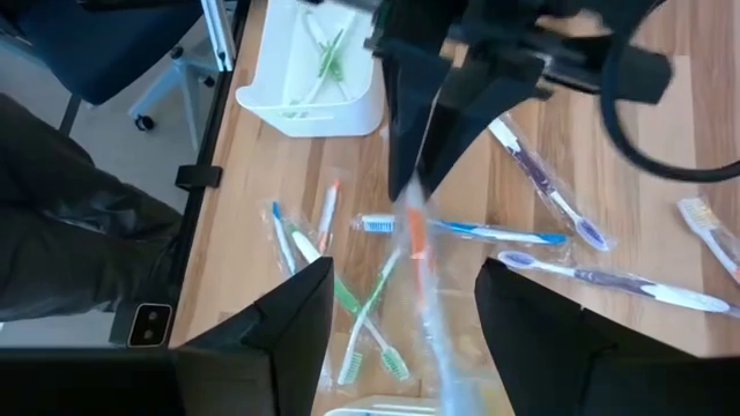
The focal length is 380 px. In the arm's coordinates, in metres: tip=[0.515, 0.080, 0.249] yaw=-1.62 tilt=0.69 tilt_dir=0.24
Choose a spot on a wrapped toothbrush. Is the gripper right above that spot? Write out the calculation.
Wrapped toothbrush: pixel (419, 260)
Going straight down, the gripper lands at: (422, 288)
Error right in the picture ≈ -0.001 m
Error up in the picture ≈ 0.012 m
Picture right, in the arm's axes = (cos(yaw), sin(yaw)) = (cos(-1.62), sin(-1.62)) = (-0.049, -0.999)
Picture up, in the arm's axes = (-sin(yaw), cos(yaw)) = (0.999, -0.049)
Move = error right * picture right + error up * picture up = -0.001 * (-0.049, -0.999) + 0.012 * (0.999, -0.049) = (0.012, 0.000) m
Goal = tip + move = (0.515, 0.080) + (0.012, 0.000) = (0.527, 0.080) m
Distance to move = sqrt(0.012^2 + 0.000^2) = 0.012 m
Lined up (within 0.02 m)? 0.012 < 0.02, so yes
